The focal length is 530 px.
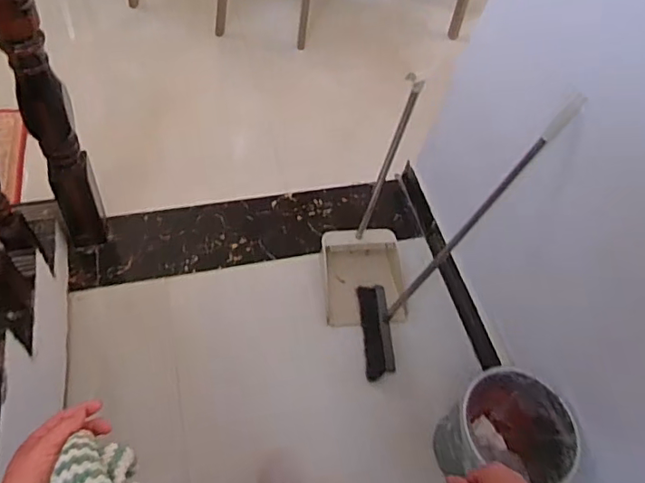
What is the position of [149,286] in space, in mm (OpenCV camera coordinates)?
(-458, 117, 1390)

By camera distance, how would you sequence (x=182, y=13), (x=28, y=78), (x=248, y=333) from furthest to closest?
(x=182, y=13)
(x=248, y=333)
(x=28, y=78)

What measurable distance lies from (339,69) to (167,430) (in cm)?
139.5

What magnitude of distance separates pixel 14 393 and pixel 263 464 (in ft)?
1.912

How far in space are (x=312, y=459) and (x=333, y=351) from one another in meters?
0.265

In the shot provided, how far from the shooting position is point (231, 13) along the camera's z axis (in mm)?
1953

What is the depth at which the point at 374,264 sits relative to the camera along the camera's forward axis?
1530 millimetres

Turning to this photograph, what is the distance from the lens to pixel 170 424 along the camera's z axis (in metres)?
1.258

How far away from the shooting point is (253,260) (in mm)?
1517

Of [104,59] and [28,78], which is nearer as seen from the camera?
[28,78]

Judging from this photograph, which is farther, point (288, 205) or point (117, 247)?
point (288, 205)

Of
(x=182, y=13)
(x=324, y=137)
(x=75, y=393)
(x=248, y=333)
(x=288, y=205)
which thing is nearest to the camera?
(x=75, y=393)

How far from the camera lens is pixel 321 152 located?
182.2cm

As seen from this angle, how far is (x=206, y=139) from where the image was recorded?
1.657 meters

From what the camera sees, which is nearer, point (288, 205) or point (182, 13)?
point (288, 205)

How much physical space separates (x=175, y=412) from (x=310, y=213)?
667 millimetres

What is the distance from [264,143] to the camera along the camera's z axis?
181.4 cm

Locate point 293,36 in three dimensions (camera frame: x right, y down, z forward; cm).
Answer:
(-10.7, -77.7, 195.3)

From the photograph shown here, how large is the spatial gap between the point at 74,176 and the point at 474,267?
3.264 ft

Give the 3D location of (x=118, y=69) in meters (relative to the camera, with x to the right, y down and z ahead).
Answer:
(-0.824, -0.696, 2.041)

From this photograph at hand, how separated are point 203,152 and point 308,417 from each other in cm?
83.9

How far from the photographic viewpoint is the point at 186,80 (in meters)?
1.989

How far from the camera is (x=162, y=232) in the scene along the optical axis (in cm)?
148.9
